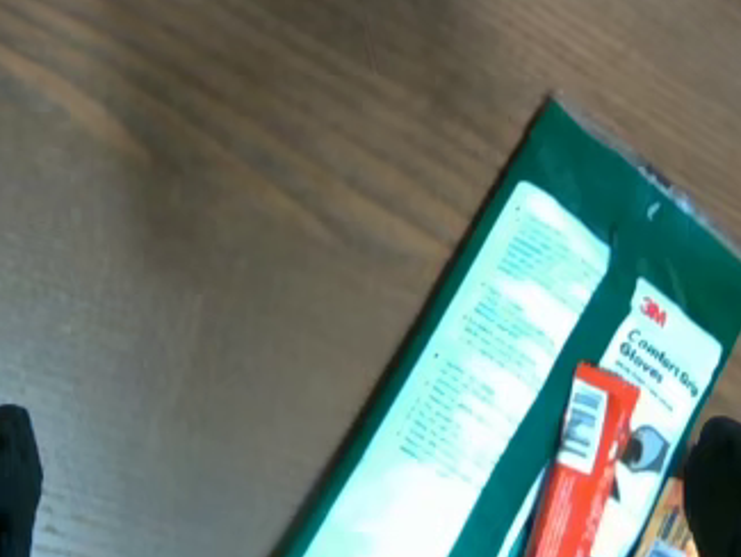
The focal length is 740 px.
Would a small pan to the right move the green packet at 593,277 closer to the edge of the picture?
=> No.
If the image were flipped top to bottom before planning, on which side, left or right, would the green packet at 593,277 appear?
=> Right.
